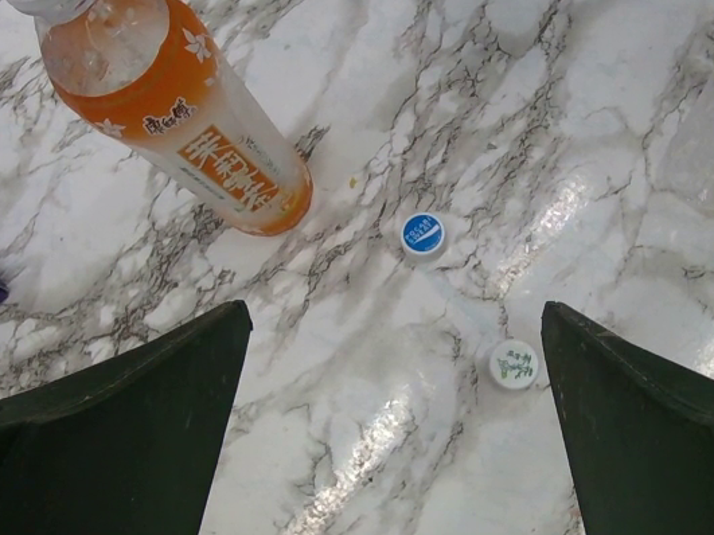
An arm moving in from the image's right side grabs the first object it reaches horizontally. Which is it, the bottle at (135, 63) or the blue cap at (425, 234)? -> the blue cap
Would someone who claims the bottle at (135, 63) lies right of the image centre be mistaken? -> yes
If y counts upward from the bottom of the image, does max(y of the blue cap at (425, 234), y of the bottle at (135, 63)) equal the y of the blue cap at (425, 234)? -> no
